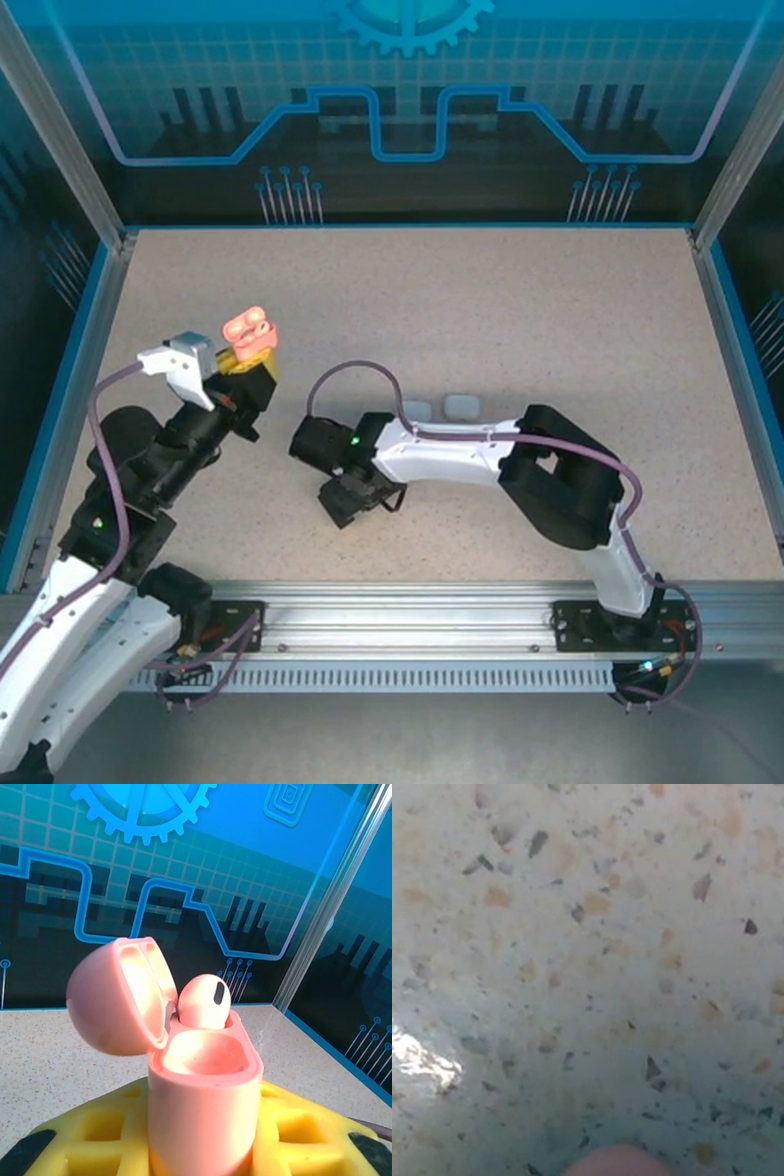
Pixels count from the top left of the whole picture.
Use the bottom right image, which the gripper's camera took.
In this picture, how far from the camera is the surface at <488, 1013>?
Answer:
3.4 inches
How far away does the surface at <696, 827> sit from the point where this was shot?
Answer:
3.1 inches
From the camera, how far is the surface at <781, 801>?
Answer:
3.0 inches
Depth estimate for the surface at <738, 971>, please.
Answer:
3.2 inches
